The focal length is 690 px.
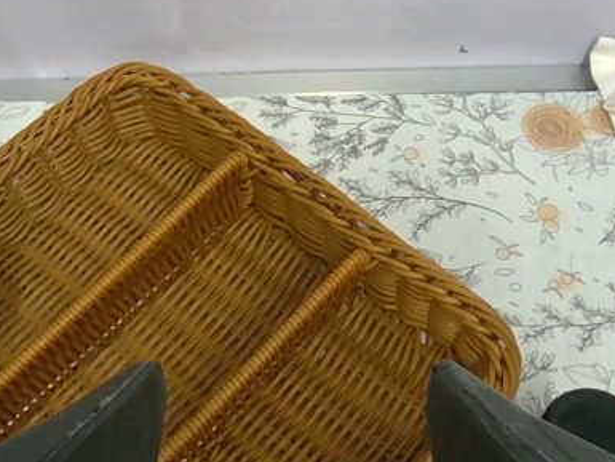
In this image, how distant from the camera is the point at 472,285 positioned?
1.355 feet

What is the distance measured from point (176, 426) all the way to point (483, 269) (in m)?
0.202

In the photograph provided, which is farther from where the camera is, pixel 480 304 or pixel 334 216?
pixel 334 216

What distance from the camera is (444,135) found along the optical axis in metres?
0.467

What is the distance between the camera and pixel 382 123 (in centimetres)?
47.3

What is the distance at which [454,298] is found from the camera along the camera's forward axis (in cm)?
34.1

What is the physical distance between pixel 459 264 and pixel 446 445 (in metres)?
0.303

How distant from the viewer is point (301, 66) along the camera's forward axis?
51.1 cm

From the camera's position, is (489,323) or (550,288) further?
(550,288)

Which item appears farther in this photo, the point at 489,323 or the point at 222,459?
the point at 222,459

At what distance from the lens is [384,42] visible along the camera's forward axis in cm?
49.4

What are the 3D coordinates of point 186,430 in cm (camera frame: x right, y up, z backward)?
(-5.6, -9.2, -31.0)

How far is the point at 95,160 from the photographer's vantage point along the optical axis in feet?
1.424

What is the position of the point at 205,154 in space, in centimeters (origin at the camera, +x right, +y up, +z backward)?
(-6.3, 4.6, -42.8)

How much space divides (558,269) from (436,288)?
0.115 meters

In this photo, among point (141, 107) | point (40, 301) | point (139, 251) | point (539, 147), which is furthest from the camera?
point (539, 147)

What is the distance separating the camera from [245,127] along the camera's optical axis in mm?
390

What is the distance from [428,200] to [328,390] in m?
0.142

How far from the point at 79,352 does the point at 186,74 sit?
0.773 feet

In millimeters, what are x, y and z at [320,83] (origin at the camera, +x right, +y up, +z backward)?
(9, 103, -498)

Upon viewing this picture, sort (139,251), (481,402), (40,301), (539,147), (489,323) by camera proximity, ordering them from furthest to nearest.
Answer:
1. (539,147)
2. (40,301)
3. (139,251)
4. (489,323)
5. (481,402)

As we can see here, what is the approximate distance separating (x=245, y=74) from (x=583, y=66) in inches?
9.65

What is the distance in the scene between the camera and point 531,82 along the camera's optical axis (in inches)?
19.87
